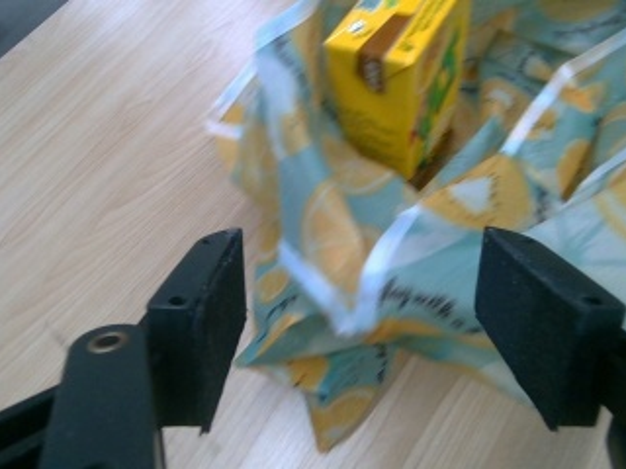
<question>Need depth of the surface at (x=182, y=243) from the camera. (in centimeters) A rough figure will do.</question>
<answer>28 cm.</answer>
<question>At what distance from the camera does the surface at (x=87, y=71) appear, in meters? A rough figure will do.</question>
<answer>0.37 m.</answer>
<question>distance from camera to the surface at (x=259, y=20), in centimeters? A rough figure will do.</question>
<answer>36 cm.</answer>
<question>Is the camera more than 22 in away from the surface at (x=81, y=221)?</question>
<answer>No.</answer>
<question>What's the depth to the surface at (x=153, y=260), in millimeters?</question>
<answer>274 mm.</answer>
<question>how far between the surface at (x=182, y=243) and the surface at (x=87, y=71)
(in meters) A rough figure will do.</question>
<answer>0.21 m.</answer>
